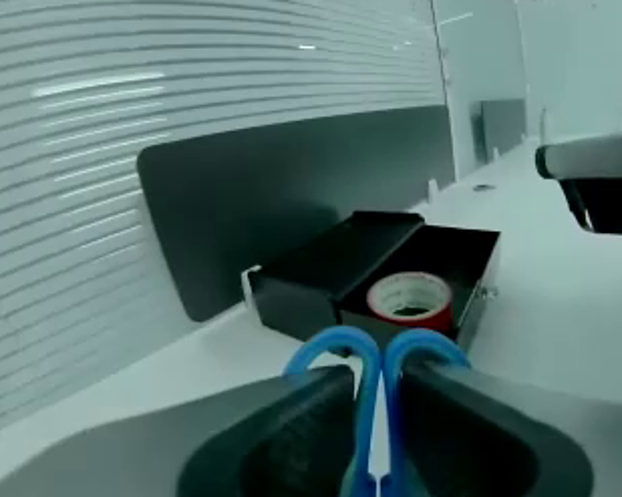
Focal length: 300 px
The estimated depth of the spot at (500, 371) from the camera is 239 mm.
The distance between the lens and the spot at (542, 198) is 579 mm.
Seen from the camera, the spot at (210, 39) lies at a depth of 380 mm.
